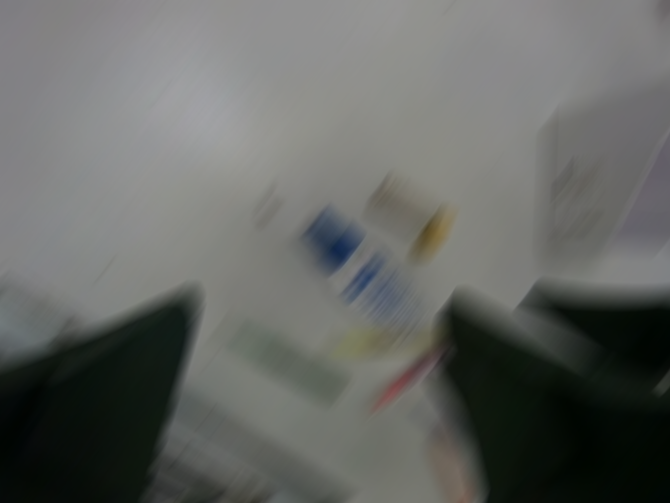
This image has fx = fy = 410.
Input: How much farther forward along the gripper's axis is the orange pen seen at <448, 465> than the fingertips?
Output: Around 12 millimetres forward.
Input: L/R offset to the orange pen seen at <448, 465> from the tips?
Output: About 118 millimetres to the right, I think.
